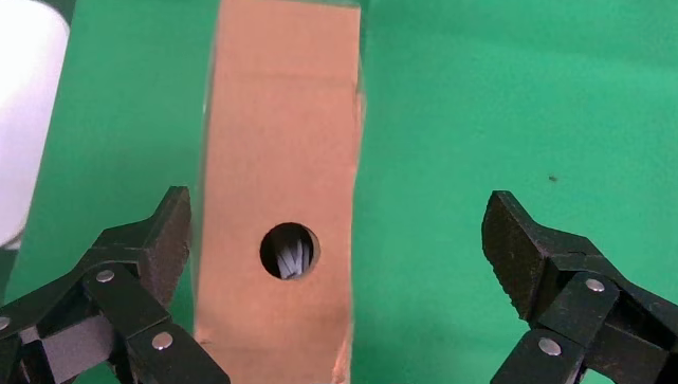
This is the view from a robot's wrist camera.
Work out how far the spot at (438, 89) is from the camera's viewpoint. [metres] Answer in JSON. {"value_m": 0.39}
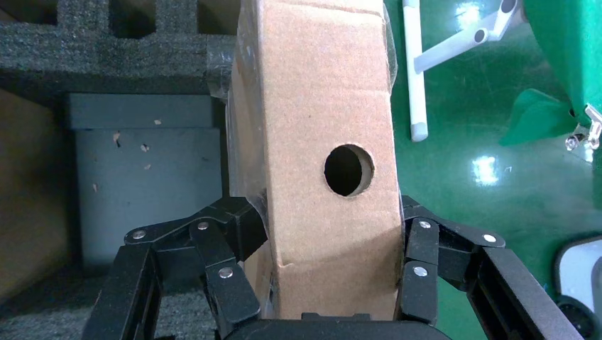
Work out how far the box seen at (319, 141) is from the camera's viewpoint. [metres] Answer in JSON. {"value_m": 0.11}
